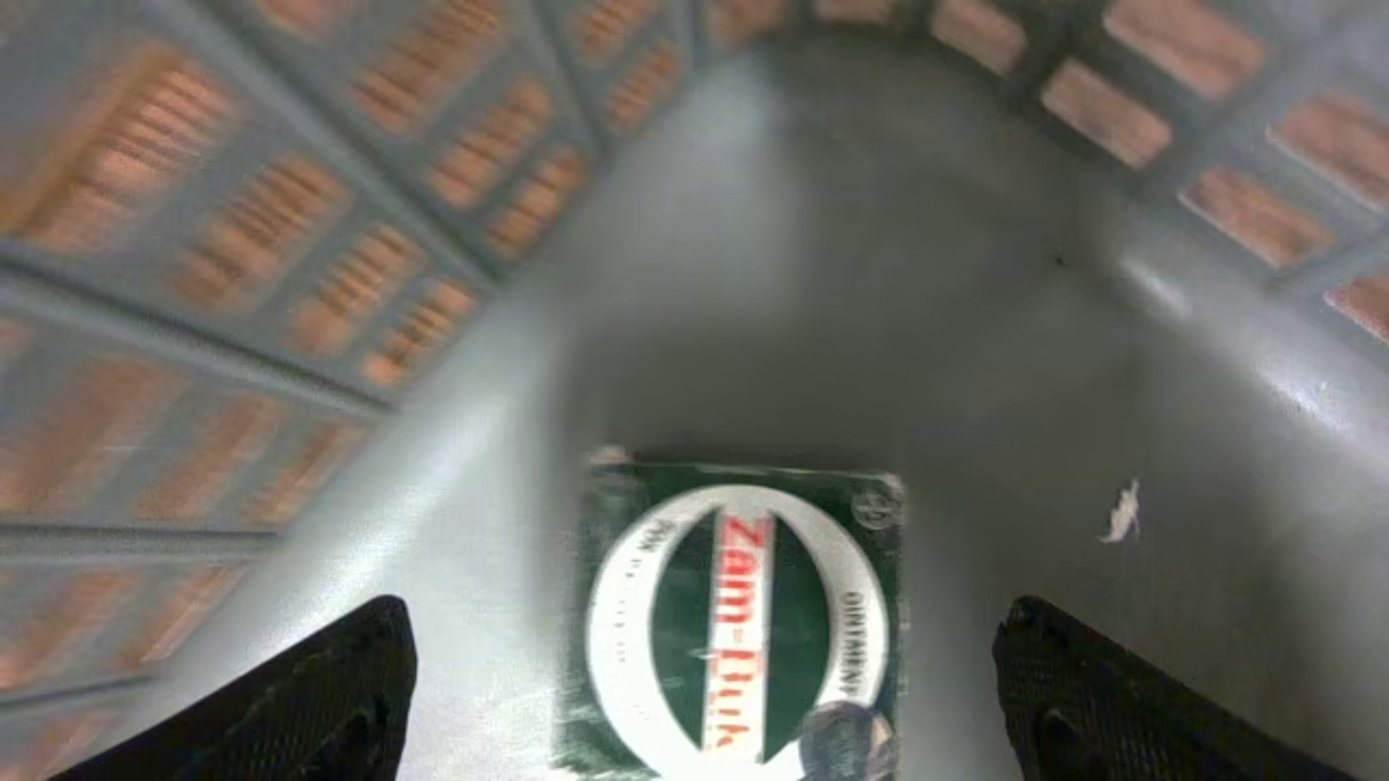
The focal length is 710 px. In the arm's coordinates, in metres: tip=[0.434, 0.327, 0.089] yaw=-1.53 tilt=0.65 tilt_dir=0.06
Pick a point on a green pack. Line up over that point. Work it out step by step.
Green pack: pixel (730, 664)
Spot straight below the gripper: (697, 614)
Error right in the picture ≈ 0.006 m
Error up in the picture ≈ -0.008 m
Picture right, in the arm's axes = (cos(yaw), sin(yaw)) = (cos(-1.53), sin(-1.53)) = (0.041, -0.999)
Picture up, in the arm's axes = (-sin(yaw), cos(yaw)) = (0.999, 0.041)
Move = error right · picture right + error up · picture up = 0.006 · (0.041, -0.999) + (-0.008) · (0.999, 0.041) = (-0.008, -0.006) m
Target = tip + move = (0.434, 0.327) + (-0.008, -0.006) = (0.426, 0.321) m
Length of the move = √((-0.008)² + (-0.006)²) = 0.010 m
Lined up already (within 0.02 m)? 0.010 < 0.02, so yes
